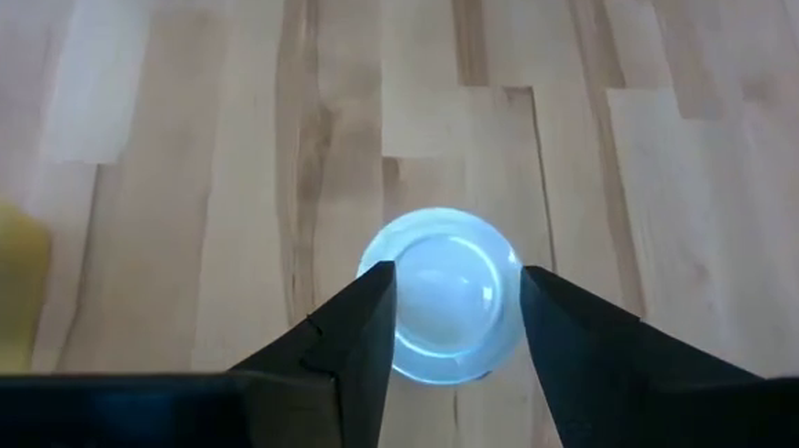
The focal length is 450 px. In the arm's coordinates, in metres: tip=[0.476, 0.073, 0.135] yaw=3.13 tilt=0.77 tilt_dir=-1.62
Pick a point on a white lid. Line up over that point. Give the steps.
White lid: at (443, 302)
Spot straight below the gripper: (457, 288)
Error right in the picture ~ -0.003 m
Error up in the picture ~ -0.003 m
Picture right, in the arm's axes = (cos(yaw), sin(yaw)) = (cos(3.13), sin(3.13)) = (-1.000, 0.012)
Picture up, in the arm's axes = (-sin(yaw), cos(yaw)) = (-0.012, -1.000)
Move = error right * picture right + error up * picture up = -0.003 * (-1.000, 0.012) + (-0.003) * (-0.012, -1.000) = (0.003, 0.003) m
New position = tip + move = (0.476, 0.073) + (0.003, 0.003) = (0.479, 0.076) m
Distance to move = sqrt(0.003**2 + 0.003**2) = 0.004 m
Lined up before moving (within 0.02 m)? 0.004 < 0.02, so yes
